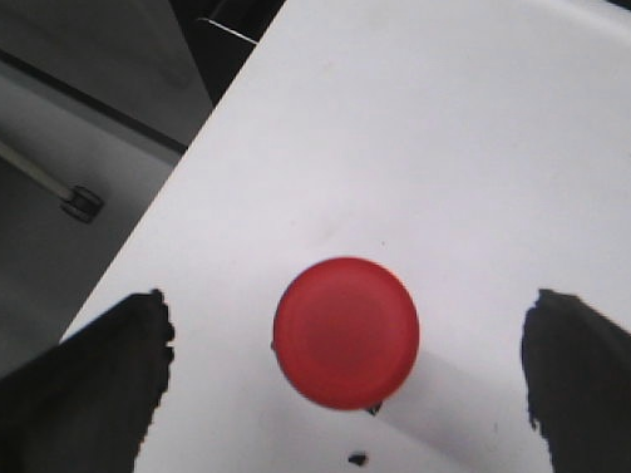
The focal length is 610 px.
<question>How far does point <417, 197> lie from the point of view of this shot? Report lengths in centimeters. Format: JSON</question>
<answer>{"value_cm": 24.9}</answer>
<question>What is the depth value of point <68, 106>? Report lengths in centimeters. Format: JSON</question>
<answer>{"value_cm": 109.5}</answer>
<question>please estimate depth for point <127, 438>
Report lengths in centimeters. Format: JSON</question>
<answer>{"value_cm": 10.1}</answer>
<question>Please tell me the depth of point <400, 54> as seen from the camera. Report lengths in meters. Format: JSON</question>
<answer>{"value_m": 0.267}</answer>
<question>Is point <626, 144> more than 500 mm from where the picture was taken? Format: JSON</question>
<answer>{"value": false}</answer>
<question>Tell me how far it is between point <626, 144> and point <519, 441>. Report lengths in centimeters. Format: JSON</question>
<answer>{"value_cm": 12.8}</answer>
